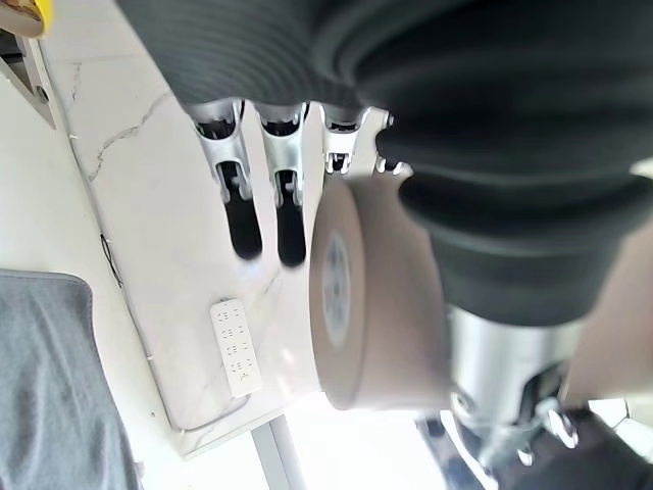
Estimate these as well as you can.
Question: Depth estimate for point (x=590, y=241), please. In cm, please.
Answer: 5.9cm.

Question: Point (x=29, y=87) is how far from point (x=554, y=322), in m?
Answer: 0.675m.

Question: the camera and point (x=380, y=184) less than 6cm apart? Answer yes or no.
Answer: No.

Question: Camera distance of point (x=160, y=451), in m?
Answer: 0.551m.

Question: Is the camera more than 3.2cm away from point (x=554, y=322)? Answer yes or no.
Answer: Yes.

